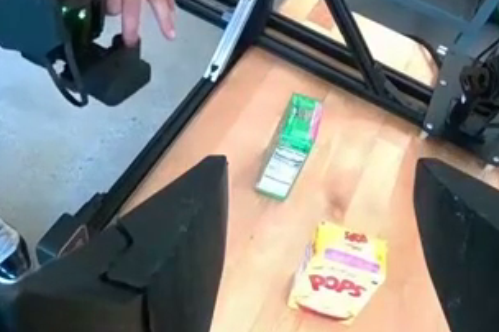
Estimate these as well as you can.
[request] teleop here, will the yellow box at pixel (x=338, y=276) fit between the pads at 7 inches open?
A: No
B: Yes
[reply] B
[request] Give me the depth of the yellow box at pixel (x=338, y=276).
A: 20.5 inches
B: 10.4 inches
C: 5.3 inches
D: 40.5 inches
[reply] A
